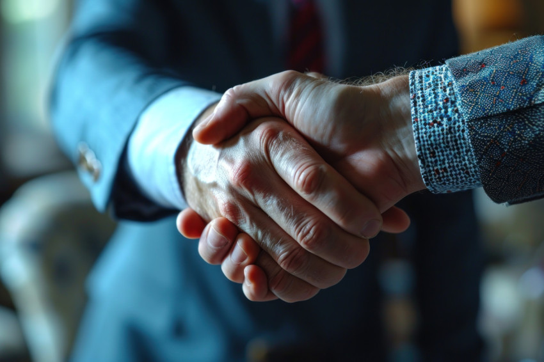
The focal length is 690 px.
**Question:** closest to cam between point 191,156 and the shirt cuff at pixel 440,133? Tell me briefly.
**Answer:** The shirt cuff at pixel 440,133, by the look of it.

**Question:** what is distance of point 440,123 to the camera
Measure in centimetres. Tell me briefly.
**Answer:** Its depth is about 41.0cm.

**Question:** What's the length of the vector from point 440,123 to the shirt cuff at pixel 440,133 (centimetres)? Tell me briefly.
**Answer:** Roughly 0.6cm.

**Question:** Judging from the image, how far is point 412,136 from point 336,102 (centimetres)? Tell me briefly.
**Answer:** Roughly 5.1cm in a straight line.

**Question:** What depth does the camera see point 336,102 at (centimetres)? Tell me briefly.
**Answer:** Its depth is about 42.5cm.

**Question:** Please verify whether the lens is less than 90cm from point 412,136. True or false?
**Answer:** True.

